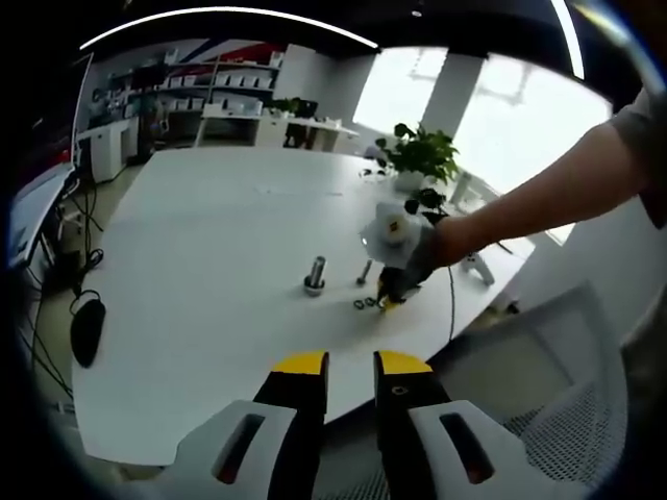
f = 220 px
Query: Along the viewing direction, how far away is pixel column 397, row 372?
Result: ~8.8 cm
Query: For this image, determine the depth of pixel column 313, row 327.
Result: ~31.2 cm
Query: Length of the straight line joining pixel column 203, row 131 and pixel column 232, row 386?
Result: ~524.0 cm
Query: I'm trying to figure out if pixel column 287, row 142 or pixel column 232, row 386 is closer to the camera. Which?
Result: pixel column 232, row 386
